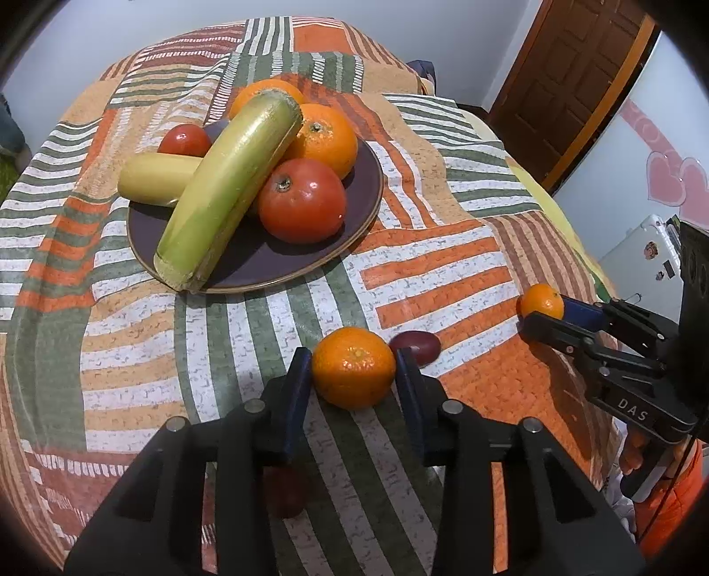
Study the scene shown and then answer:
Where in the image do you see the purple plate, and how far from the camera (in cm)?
(265, 262), 14.9 cm

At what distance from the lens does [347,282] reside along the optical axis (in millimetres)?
153

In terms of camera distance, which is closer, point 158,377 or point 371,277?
point 158,377

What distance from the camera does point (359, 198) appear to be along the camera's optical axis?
176 mm

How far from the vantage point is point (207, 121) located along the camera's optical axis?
0.712 feet

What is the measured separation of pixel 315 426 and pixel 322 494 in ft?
0.109

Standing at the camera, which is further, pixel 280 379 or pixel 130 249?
pixel 130 249

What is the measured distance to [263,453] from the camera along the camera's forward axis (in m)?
0.062

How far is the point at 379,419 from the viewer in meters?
0.116

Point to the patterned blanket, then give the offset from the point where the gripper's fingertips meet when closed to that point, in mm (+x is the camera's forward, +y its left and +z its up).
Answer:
[132, 354], offset (-20, 124, -4)

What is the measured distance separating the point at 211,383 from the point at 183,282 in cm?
5.0

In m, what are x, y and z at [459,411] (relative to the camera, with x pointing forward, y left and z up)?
(0.072, -0.031, -0.038)

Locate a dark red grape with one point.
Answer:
[415, 348]

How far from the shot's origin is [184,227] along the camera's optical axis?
0.105 meters

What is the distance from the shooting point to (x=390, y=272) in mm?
157

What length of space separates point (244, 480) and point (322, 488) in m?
0.066

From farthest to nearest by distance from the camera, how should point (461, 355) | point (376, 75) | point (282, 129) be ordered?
point (376, 75) > point (461, 355) > point (282, 129)

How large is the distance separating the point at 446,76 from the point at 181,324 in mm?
1995

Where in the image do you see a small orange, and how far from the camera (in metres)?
(353, 366), 0.103 metres

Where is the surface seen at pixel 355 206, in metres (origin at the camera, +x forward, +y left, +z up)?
(0.172, 0.000, 0.051)

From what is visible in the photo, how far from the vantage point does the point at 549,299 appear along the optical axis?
14.7 cm
